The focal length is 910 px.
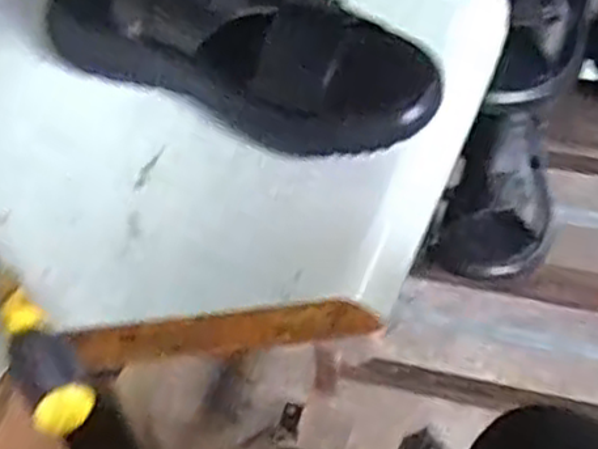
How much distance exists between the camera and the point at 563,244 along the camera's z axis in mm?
936

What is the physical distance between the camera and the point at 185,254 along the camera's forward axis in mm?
518

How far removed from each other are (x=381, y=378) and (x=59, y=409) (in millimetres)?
796

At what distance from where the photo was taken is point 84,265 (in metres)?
0.508

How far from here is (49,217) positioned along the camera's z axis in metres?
0.530

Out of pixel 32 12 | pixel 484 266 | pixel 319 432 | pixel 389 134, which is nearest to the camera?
pixel 389 134

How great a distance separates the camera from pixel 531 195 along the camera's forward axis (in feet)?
3.077

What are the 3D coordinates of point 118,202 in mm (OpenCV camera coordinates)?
(-107, -13, 540)

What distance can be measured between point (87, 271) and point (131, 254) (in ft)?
0.086

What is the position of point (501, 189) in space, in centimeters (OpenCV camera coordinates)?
(20.9, -3.6, 93.1)

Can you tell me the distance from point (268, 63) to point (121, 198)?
0.388 ft

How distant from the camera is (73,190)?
54.8 centimetres

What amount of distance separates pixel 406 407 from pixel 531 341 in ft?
0.624

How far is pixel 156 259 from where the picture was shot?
1.680 feet

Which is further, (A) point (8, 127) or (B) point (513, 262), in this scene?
(B) point (513, 262)

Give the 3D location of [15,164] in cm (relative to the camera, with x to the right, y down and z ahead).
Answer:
(-17.5, -3.7, 56.6)

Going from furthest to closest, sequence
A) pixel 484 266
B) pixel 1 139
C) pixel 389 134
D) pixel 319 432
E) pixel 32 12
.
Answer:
pixel 319 432, pixel 484 266, pixel 32 12, pixel 1 139, pixel 389 134

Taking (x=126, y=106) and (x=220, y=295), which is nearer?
(x=220, y=295)

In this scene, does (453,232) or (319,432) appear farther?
(319,432)

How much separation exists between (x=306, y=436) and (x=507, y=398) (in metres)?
0.279

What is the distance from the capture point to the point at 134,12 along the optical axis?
562mm

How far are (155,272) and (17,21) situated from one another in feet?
0.855

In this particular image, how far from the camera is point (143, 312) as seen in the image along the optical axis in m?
0.486
